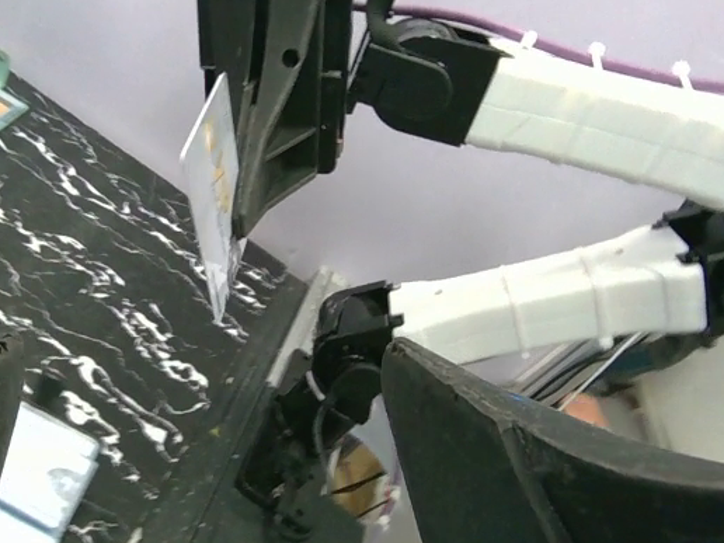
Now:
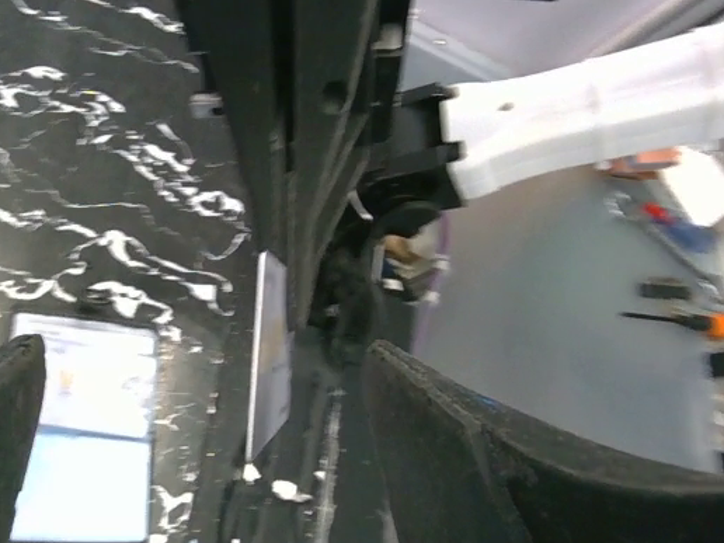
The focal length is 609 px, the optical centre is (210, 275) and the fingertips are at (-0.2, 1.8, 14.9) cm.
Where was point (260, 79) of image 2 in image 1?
[242, 45]
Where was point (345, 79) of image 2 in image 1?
[297, 49]
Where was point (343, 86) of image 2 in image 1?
[295, 53]
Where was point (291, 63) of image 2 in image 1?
[264, 34]
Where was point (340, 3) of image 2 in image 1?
out of view
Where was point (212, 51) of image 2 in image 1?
[216, 21]
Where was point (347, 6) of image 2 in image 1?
[301, 0]
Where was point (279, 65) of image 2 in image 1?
[257, 35]
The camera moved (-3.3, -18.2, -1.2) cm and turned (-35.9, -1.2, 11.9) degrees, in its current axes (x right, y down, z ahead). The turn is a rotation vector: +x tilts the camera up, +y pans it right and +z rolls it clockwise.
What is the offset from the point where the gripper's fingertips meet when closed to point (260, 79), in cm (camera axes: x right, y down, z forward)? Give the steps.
Same point in image 1: (242, 45)
Lens distortion: small
Corrected for the turn = (242, 45) rotated by (35.9, 1.2, -11.9) degrees = (140, -650)
Shift in y = -650 − 79 = -729 px
Pixels from centre = -650 − 275 = -925 px
Depth = (focal length × move down − pixels from centre × move ahead) / shift = (609 × (-18.2) − (-925) × (-1.2)) / (-729) = (-11083.8 − 1110) / (-729) = -12193.8 / (-729) = 16.7 cm
Right of the camera = (x − centre x) × depth / focal length = (260 − 210) × 16.7 / 609 = 1.4 cm
Down from the camera = (y − centre y) × depth / focal length = (79 − 275) × 16.7 / 609 = -5.4 cm
Offset = (right, down, depth) − fingertips = (1.4, -5.4, 16.7) − (-0.2, 1.8, 14.9) = (1.6, -7.2, 1.8) cm
If I closed now, would that point be between the fingertips? no
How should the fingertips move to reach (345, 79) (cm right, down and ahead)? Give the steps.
Same point in image 1: (297, 49)
Lens distortion: small
Corrected for the turn = (297, 49) rotated by (35.9, 1.2, -11.9) degrees = (234, -668)
Shift in y = -668 − 79 = -747 px
Pixels from centre = -668 − 275 = -943 px
Depth = (focal length × move down − pixels from centre × move ahead) / shift = (609 × (-18.2) − (-943) × (-1.2)) / (-747) = (-11083.8 − 1131.6) / (-747) = -12215.4 / (-747) = 16.4 cm
Right of the camera = (x − centre x) × depth / focal length = (345 − 210) × 16.4 / 609 = 3.6 cm
Down from the camera = (y − centre y) × depth / focal length = (79 − 275) × 16.4 / 609 = -5.3 cm
Offset = (right, down, depth) − fingertips = (3.6, -5.3, 16.4) − (-0.2, 1.8, 14.9) = (3.8, -7.1, 1.5) cm
If I closed now, would that point be between the fingertips? no
